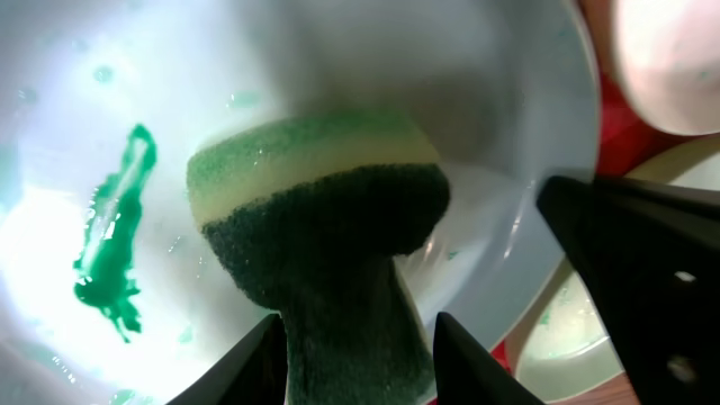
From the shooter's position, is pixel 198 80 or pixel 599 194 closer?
pixel 198 80

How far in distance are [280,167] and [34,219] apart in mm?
58

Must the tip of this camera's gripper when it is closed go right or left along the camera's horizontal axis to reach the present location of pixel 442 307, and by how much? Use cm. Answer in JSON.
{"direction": "right", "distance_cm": 3.7}

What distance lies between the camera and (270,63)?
0.083 meters

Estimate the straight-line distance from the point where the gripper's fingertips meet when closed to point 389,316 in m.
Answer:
0.011

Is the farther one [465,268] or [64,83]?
[465,268]

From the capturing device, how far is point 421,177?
0.075 m

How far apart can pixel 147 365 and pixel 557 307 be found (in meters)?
0.202

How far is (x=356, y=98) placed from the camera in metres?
0.094

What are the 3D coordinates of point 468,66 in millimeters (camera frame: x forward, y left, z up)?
(100, -30, 38)

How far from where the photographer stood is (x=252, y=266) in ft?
0.232

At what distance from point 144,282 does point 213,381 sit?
5.1cm

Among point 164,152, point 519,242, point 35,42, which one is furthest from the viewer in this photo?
point 519,242

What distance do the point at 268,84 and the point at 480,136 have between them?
0.222ft

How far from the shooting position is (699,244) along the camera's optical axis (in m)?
0.091

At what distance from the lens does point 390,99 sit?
97mm

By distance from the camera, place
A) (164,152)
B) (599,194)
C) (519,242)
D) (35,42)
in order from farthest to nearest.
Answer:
1. (519,242)
2. (599,194)
3. (164,152)
4. (35,42)

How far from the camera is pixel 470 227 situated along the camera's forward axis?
0.138m

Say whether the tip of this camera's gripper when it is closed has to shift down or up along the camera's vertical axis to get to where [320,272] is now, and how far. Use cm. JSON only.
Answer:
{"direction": "up", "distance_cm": 1.9}

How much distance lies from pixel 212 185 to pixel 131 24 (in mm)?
33

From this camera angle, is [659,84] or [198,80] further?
[659,84]

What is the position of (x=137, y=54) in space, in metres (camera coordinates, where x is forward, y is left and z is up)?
(0.070, 0.043, 0.029)

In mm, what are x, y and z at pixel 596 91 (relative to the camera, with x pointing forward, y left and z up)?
(99, -65, 31)

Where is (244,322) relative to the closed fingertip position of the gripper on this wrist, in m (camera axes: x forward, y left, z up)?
(0.024, 0.037, -0.005)

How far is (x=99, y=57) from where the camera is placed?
0.223 feet

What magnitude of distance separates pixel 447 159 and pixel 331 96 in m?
0.045

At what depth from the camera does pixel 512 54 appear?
0.328 feet
